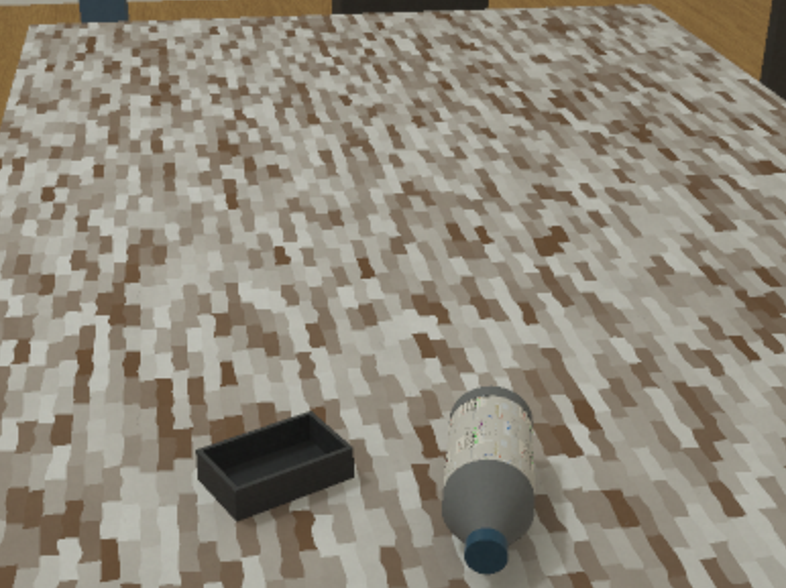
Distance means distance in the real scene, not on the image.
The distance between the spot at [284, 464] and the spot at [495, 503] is 203mm.
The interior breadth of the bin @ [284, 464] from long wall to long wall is 57mm.
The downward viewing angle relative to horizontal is 27°.
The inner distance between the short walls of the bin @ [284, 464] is 96mm.
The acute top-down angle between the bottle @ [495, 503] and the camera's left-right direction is 85°.
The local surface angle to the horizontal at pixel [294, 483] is 89°.
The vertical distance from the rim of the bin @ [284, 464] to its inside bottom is 25mm.
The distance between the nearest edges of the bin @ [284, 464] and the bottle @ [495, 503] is 73mm.
